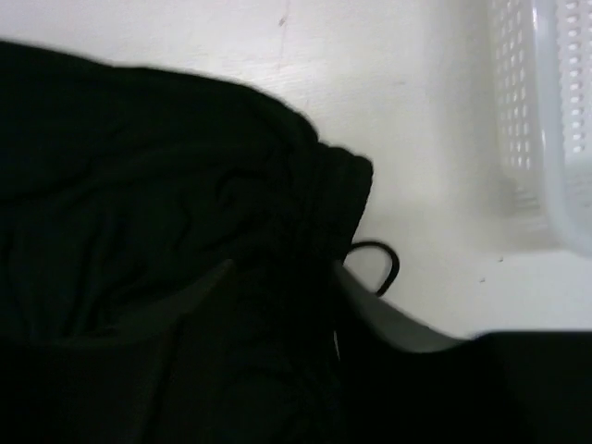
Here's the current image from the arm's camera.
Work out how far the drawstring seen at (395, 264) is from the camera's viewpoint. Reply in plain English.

Maybe 11 inches.

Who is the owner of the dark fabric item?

The owner of the fabric item cannot be determined from the photo.

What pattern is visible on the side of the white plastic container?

It has rows of small holes.

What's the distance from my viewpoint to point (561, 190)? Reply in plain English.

It's roughly 7 inches from the lens.

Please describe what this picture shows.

The picture shows a dark piece of fabric, possibly a garment, with a dark loop of cord protruding from it, lying on a pale surface near a white perforated plastic container, with dark gripper parts along the bottom edge.

